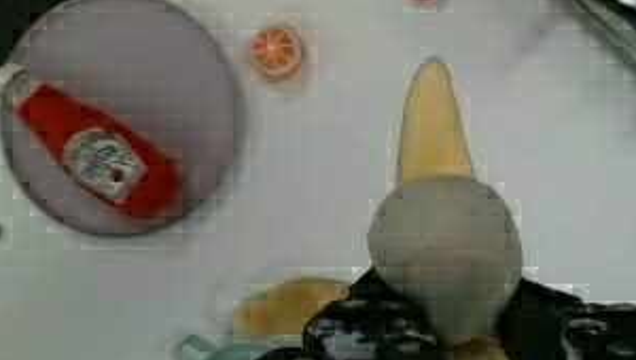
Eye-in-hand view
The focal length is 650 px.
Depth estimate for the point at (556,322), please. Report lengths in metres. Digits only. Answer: 0.130
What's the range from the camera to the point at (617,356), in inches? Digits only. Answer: 4.4
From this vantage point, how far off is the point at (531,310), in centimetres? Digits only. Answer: 14.2
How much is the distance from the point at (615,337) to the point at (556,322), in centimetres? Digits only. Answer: 1.2
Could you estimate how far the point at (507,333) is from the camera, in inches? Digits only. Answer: 6.1
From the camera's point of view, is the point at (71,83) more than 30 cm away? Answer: yep
